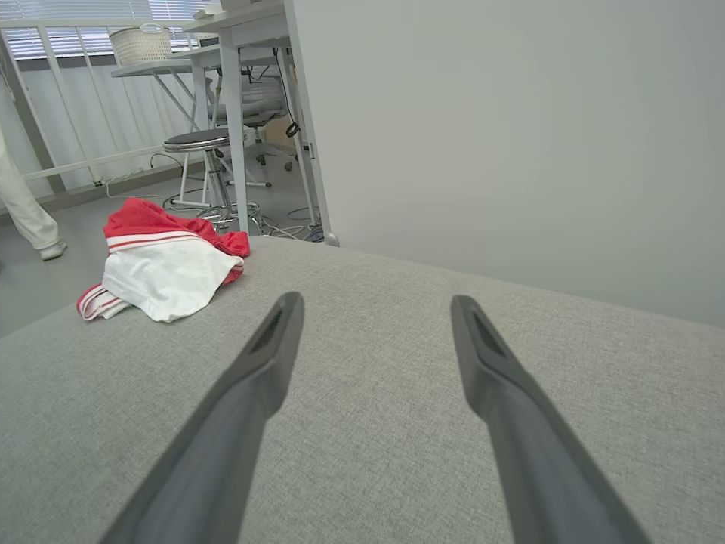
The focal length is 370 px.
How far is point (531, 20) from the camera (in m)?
0.458
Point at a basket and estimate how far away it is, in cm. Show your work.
Position in the image: (143, 46)
Edges: (112, 49), (170, 39)
Size in the image = √((170 - 112)² + (49 - 39)²) = 59 px
Real size ≈ 28.0 cm
Distance = focal length × real size / size in the image = 370 × 28.0 / 59 = 175.6 cm
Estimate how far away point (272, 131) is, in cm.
272.3
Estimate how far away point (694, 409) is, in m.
0.230
